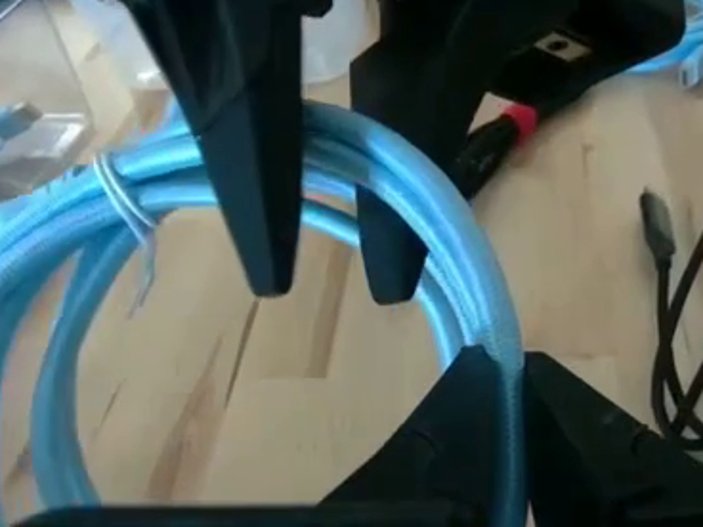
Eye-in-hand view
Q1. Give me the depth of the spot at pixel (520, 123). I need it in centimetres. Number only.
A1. 37.3

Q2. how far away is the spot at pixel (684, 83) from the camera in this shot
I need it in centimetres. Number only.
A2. 40.1

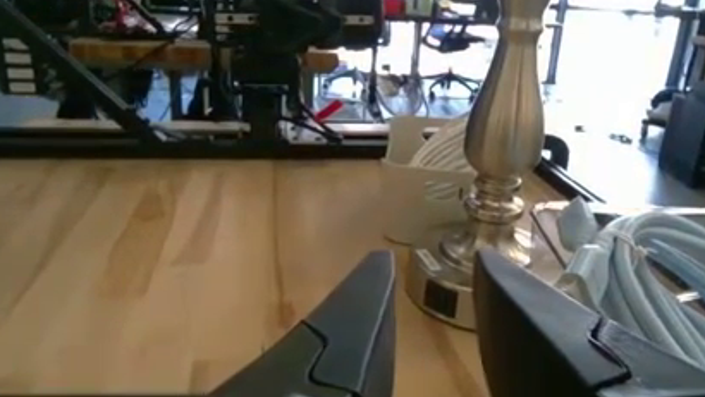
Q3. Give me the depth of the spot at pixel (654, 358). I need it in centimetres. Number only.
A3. 6.5

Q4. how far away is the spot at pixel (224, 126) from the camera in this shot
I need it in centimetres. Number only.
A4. 80.4

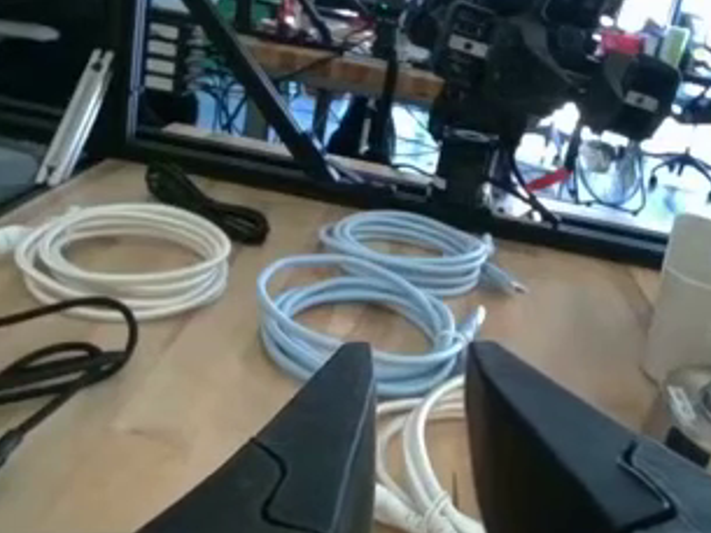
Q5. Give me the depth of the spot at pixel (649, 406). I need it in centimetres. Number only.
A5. 49.7

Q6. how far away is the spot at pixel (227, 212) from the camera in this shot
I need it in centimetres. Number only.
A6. 65.2

